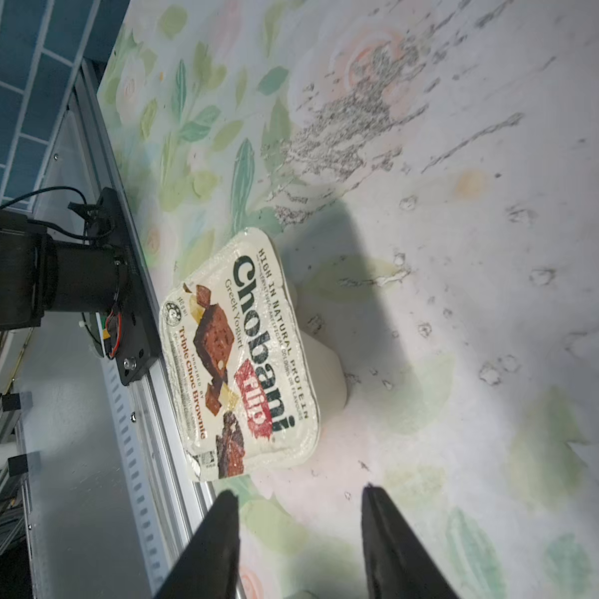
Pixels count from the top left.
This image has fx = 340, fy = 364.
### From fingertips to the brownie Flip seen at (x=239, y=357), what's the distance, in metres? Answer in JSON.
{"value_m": 0.087}

